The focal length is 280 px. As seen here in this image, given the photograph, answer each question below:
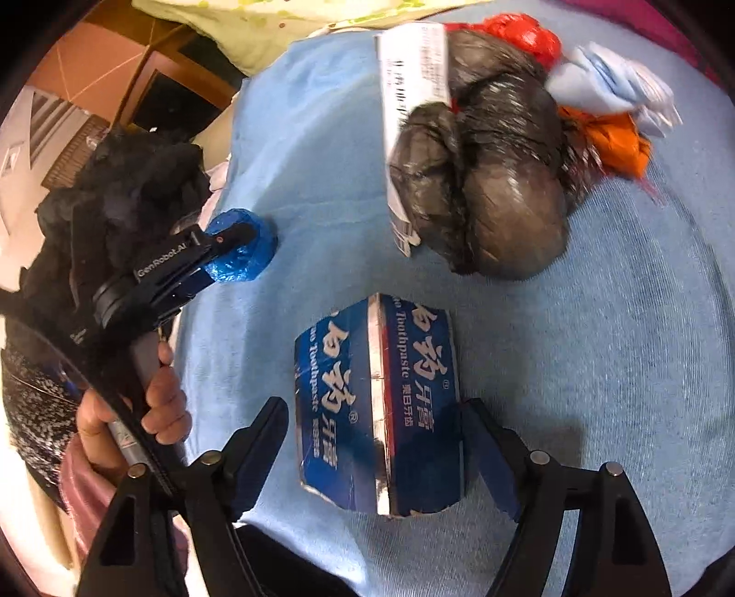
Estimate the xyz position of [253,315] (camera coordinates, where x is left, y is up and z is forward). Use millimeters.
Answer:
(104, 7, 232)

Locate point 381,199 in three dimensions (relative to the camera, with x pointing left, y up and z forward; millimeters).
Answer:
(-6, 88, 187)

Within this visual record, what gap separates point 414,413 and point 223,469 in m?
0.07

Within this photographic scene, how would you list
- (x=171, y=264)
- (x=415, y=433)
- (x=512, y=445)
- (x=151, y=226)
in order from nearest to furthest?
(x=512, y=445) < (x=415, y=433) < (x=171, y=264) < (x=151, y=226)

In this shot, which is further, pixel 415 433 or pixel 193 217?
pixel 193 217

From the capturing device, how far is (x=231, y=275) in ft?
0.74

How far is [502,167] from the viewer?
0.275 feet

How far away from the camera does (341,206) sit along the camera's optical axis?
0.689ft

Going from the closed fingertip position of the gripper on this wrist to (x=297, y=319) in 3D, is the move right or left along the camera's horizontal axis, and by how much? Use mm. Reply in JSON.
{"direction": "left", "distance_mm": 54}

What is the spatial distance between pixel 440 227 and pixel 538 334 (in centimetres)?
6.2

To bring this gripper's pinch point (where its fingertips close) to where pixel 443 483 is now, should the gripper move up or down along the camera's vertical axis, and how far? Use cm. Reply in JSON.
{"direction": "down", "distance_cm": 2.6}

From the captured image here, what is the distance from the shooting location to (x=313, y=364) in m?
0.12

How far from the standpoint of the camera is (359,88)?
0.26m

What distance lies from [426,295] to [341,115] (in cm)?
25.7

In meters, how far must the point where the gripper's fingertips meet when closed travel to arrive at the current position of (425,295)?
0.06

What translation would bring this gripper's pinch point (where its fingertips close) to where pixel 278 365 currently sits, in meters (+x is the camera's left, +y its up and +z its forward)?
(0.069, 0.006, 0.066)

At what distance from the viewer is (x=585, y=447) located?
3.23 inches

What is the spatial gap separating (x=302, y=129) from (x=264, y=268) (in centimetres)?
21.9

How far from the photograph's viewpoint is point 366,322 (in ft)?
0.35

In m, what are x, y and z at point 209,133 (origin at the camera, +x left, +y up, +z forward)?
(0.445, 0.522, 0.545)

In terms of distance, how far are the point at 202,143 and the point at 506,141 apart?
0.82 metres

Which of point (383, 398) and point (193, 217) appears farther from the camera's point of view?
point (193, 217)

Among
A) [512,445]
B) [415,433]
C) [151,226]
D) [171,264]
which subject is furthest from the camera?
[151,226]

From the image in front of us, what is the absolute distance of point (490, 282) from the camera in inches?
4.94

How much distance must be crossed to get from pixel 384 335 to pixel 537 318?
2.70 inches

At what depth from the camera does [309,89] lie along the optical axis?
34.0 centimetres
